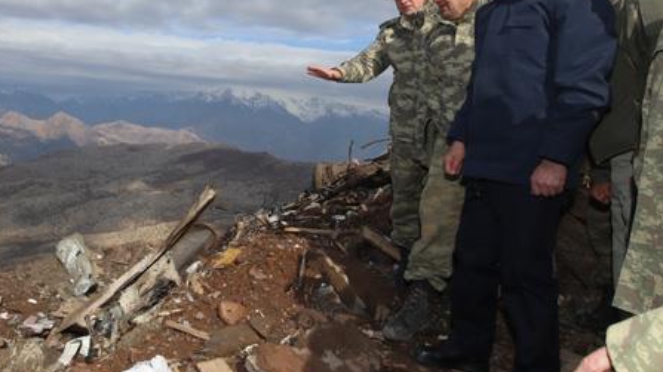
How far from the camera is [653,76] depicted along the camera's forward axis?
8.51 ft

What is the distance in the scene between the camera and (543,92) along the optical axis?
3.35 m

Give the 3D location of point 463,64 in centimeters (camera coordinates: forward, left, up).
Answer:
(414, -90, 87)

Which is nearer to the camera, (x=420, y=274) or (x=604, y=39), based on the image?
(x=604, y=39)

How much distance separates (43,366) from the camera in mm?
4342

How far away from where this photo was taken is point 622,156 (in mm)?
3692

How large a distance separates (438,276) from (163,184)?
2431cm

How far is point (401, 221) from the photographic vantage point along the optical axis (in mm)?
5051

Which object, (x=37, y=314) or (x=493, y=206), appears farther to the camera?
(x=37, y=314)

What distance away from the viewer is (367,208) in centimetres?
663

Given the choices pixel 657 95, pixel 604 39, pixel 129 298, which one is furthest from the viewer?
pixel 129 298

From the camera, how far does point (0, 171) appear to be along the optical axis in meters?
28.7

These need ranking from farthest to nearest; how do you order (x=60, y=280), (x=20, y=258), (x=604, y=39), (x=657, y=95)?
(x=20, y=258) → (x=60, y=280) → (x=604, y=39) → (x=657, y=95)

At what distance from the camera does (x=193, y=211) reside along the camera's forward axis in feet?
18.3

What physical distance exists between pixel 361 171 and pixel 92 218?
16.7 metres

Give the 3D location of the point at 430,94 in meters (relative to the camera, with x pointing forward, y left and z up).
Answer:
(4.39, -0.71, 0.70)

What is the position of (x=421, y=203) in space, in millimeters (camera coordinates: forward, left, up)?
(4201, -604, -112)

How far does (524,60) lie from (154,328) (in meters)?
3.22

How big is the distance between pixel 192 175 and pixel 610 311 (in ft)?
81.6

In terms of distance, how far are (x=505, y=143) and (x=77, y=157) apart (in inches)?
1320

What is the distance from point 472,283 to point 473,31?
174cm

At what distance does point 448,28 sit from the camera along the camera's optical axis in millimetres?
4245

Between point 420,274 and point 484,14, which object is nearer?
point 484,14
